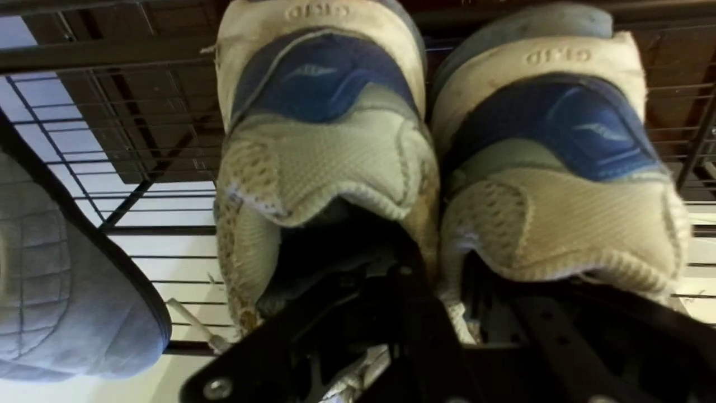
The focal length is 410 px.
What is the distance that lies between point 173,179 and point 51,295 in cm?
45.2

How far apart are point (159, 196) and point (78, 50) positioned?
467 millimetres

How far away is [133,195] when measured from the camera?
64.6 cm

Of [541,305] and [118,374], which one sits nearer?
[541,305]

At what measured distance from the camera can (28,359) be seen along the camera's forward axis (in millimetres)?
281

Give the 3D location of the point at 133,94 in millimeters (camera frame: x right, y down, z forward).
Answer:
(-330, -158, 597)

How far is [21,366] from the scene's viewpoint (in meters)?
0.287

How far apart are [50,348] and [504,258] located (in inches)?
12.26

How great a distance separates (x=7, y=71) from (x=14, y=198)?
7.1 centimetres

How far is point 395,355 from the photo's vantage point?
0.356ft

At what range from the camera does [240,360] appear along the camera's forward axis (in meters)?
0.090

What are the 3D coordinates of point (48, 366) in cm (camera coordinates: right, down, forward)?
(-22.5, 11.8, 29.6)

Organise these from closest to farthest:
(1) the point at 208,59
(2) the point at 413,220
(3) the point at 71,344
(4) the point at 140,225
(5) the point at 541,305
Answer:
(5) the point at 541,305 < (2) the point at 413,220 < (1) the point at 208,59 < (3) the point at 71,344 < (4) the point at 140,225

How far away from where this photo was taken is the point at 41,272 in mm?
255

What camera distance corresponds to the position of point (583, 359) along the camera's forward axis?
8.2 cm

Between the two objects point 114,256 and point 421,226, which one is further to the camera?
point 114,256

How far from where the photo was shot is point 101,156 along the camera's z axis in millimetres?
659

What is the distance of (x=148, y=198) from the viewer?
656 millimetres

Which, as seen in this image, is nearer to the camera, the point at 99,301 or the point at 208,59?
the point at 208,59

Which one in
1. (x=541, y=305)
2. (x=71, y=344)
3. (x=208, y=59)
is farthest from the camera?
(x=71, y=344)

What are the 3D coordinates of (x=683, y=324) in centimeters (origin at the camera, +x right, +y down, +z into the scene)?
(7.9, 3.0, 10.1)

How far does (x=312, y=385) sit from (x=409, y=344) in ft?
0.102

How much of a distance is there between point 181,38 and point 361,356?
179 mm
